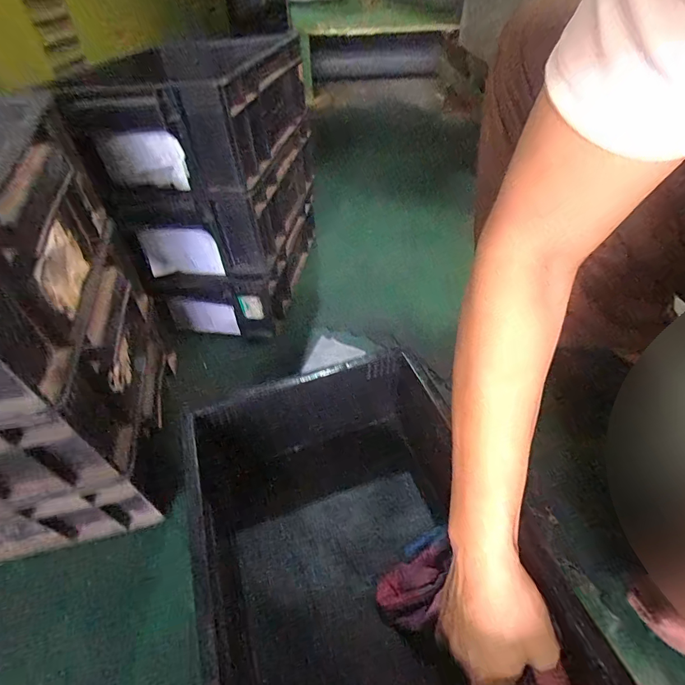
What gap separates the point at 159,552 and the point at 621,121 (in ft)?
1.58

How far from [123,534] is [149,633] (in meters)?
0.10

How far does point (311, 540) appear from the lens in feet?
1.33

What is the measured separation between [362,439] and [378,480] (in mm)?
47

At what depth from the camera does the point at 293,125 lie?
603 mm

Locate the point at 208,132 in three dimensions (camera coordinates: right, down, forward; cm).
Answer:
(-14.3, -22.5, 42.4)

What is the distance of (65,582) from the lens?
37.5cm

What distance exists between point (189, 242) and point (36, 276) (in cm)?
24.2

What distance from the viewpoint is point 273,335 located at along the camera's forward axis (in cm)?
62.2

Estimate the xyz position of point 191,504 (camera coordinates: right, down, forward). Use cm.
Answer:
(-15.9, 17.1, 41.9)

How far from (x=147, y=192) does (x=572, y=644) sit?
22.62 inches

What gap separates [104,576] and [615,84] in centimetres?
52.1

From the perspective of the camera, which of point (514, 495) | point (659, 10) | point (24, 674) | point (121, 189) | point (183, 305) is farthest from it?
point (183, 305)

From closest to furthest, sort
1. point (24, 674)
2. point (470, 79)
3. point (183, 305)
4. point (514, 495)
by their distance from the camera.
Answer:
point (514, 495)
point (24, 674)
point (183, 305)
point (470, 79)

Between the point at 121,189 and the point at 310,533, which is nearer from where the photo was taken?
the point at 310,533

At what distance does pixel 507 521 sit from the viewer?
27.3 centimetres

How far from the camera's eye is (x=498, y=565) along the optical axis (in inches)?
10.59

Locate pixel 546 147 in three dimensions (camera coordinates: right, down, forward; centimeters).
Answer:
(10.8, -10.3, 21.0)

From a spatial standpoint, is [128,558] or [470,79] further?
[470,79]

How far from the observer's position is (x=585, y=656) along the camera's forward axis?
0.870ft

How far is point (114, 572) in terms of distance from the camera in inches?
15.09

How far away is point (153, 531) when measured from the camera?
40.9 cm

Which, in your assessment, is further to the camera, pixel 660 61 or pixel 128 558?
pixel 128 558
